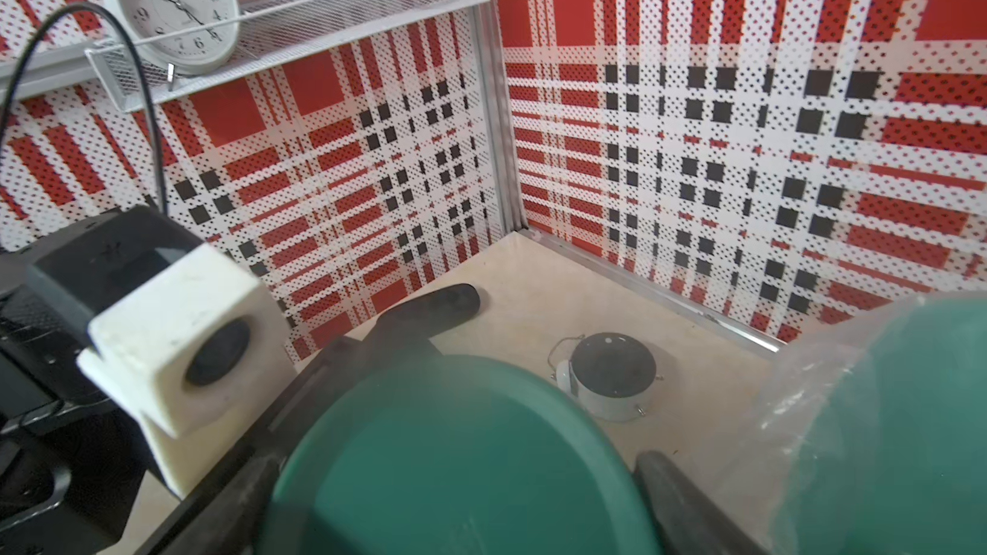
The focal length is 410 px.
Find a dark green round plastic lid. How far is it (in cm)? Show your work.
Position in the image: (456, 510)
Endpoints: (274, 492), (637, 492)
Size in pixels = 637 - 274 = 363 px
Real size: about 6.8 cm
Depth = focal length * real size / size in pixels = 410 * 6.8 / 363 = 7.7 cm
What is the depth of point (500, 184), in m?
0.79
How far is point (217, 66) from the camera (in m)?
0.43
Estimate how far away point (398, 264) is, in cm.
74.8
